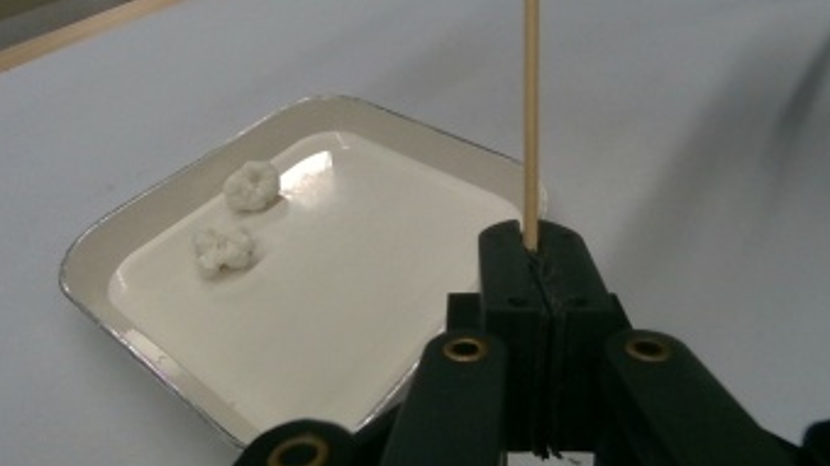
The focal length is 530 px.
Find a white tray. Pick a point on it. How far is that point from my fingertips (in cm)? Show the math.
Where the fingertips would meet: at (516, 269), depth ≈ 11.4 cm
White tray: at (281, 340), depth ≈ 19.2 cm
Ahead = object depth - fingertip depth = 19.2 - 11.4 = 7.8 cm
Right of the fingertips ≈ -7.8 cm
Down from the fingertips ≈ 3.1 cm
Distance = √(ahead² + right² + down²) = √(7.8² + (-7.8)² + 3.1²) = 11.5 cm
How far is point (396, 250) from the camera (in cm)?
22.0
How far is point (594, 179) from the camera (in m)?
0.250
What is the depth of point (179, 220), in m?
0.236
